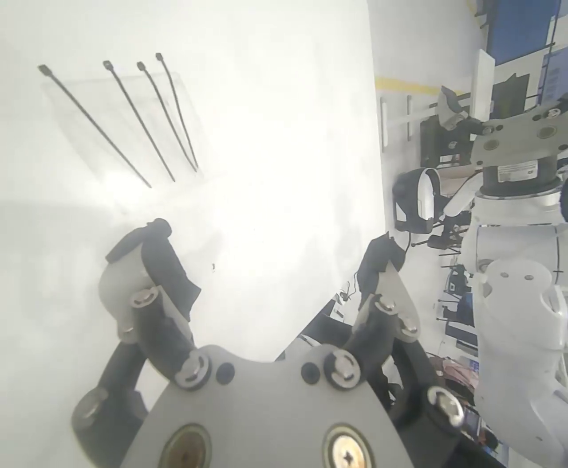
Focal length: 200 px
The z-distance from the camera to the spot at (87, 361) is 18.0 cm.
Out of the spot at (325, 310) and the spot at (210, 236), the one further from the camera is the spot at (325, 310).
From the camera's viewpoint, the farther of the spot at (79, 299) and the spot at (196, 93) is the spot at (196, 93).
Comparing the spot at (368, 111) with the spot at (58, 337), the nearer to the camera is the spot at (58, 337).
Between the spot at (58, 337) and the spot at (196, 93), the distance is 26.9 cm.
